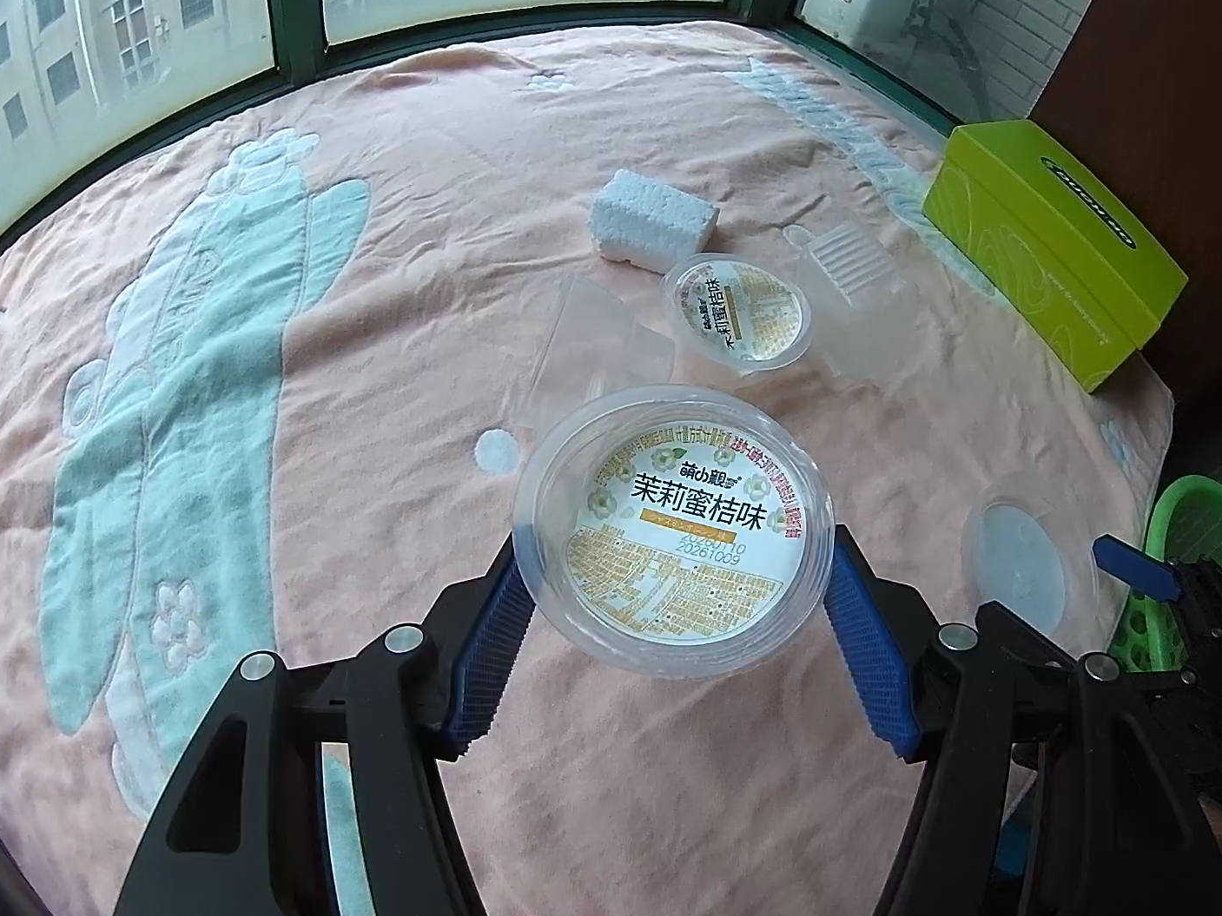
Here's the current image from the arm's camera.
Prompt: Quick one: depth of the green box? Roughly is fine. Spell it out.
Response: twenty-eight centimetres

Prompt: How far is the white foam block seen at column 645, row 222 to the green box seen at column 1085, row 273? Roughly is fine. Spell it out.
Response: thirty centimetres

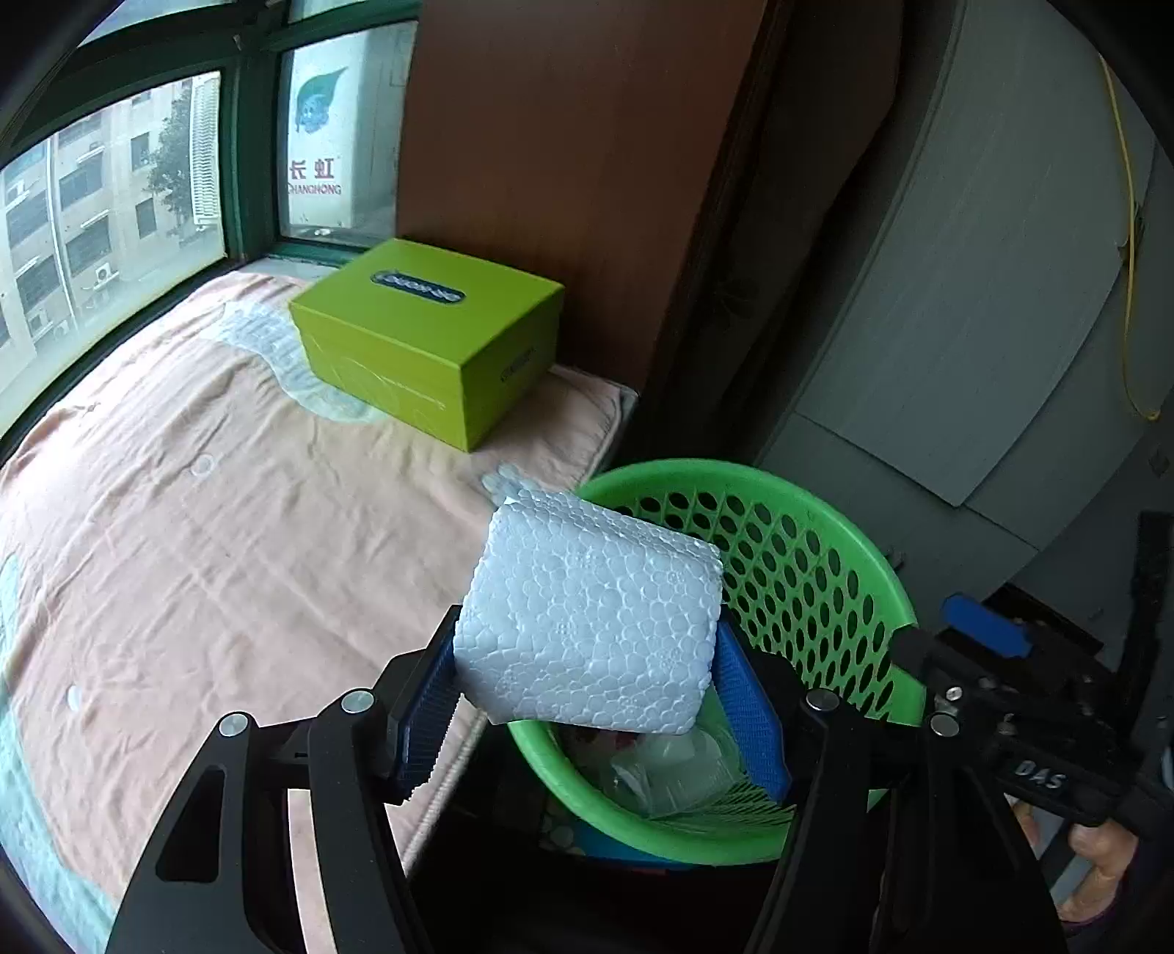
Prompt: Quick one: depth of the white foam block? Roughly is fine. Spell it out.
Response: ten centimetres

Prompt: How far is the green box seen at column 438, row 336 to the white foam block seen at column 588, row 617? Roughly is fine. Spell it out.
Response: twenty-six centimetres

